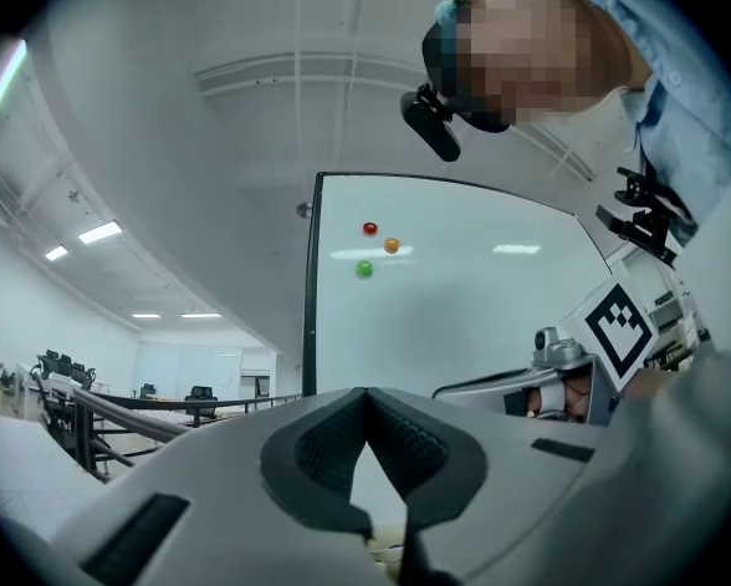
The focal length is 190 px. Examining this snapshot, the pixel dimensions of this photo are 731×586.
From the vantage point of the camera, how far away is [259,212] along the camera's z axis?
2.424 metres

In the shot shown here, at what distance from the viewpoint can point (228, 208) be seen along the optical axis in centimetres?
187.8

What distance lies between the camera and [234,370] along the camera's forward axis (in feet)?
12.718

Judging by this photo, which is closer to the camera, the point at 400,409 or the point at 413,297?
the point at 400,409

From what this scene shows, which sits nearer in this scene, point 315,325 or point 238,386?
point 315,325

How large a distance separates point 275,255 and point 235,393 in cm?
351.1

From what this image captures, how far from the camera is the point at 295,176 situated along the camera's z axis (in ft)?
6.810

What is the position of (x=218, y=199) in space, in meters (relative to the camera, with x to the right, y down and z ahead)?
(-1.672, -1.078, 1.696)

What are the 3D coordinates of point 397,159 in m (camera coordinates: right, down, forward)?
(0.404, -1.710, 2.113)

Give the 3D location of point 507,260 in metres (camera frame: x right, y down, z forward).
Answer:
(0.327, -0.076, 0.369)

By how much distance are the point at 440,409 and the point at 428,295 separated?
0.257m

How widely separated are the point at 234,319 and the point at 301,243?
163.1 centimetres

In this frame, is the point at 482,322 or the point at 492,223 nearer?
the point at 482,322

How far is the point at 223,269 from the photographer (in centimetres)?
194.0

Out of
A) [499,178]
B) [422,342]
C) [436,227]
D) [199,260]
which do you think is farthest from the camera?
[499,178]

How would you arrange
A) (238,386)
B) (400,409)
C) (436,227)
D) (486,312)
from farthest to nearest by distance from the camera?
(238,386), (436,227), (486,312), (400,409)

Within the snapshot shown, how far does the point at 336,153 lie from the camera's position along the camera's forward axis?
1.970 m

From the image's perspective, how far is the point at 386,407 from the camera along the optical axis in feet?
0.274

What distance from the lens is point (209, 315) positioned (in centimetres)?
395.5

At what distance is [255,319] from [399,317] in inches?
119.20

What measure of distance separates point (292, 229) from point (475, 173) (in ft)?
9.518

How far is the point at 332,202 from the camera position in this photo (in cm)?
41.3

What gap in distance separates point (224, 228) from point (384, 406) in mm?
2598
